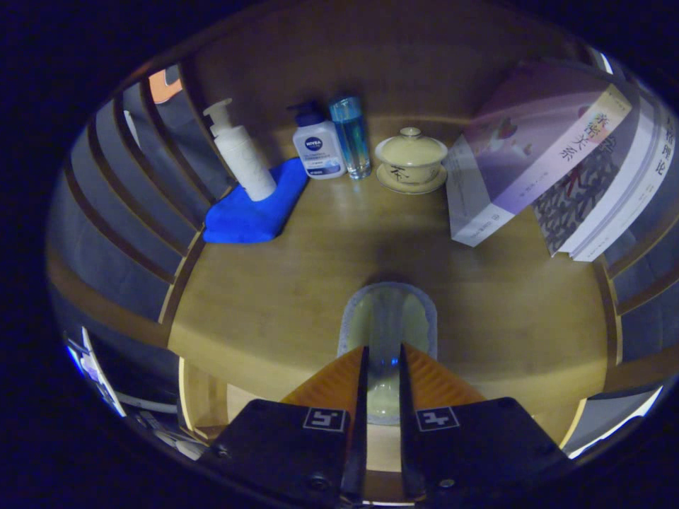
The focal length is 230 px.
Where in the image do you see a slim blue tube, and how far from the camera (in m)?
[349,137], 0.236 m

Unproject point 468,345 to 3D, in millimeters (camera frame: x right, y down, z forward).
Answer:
(98, 84, 145)

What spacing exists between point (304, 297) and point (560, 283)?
0.254m

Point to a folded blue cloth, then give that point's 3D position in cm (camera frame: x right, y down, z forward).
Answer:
(254, 208), at (-11.7, -6.9, 28.5)

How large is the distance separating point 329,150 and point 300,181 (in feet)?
0.225

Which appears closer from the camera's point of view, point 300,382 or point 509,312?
point 509,312

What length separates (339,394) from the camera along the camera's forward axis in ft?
0.268

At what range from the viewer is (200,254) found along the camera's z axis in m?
0.301

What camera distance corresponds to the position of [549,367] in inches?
4.01

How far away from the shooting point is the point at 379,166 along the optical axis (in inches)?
10.77

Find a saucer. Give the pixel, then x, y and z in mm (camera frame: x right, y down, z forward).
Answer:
(412, 189), at (83, -89, 246)

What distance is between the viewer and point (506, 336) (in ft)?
0.446

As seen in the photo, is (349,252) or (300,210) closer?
(349,252)

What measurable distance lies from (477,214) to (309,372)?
209 millimetres

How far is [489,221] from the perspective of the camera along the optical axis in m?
0.157

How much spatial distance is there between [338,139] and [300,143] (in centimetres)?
5.0

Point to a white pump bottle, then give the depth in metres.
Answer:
(242, 151), 0.243 metres

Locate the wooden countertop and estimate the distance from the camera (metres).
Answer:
(267, 304), 0.221 metres

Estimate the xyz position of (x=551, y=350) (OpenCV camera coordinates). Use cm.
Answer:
(17.2, 9.7, 10.9)

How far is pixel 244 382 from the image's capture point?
177 mm

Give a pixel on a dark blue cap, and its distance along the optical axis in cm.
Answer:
[308,119], 22.6 cm

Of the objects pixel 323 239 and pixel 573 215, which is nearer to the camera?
pixel 573 215

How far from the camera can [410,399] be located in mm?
72
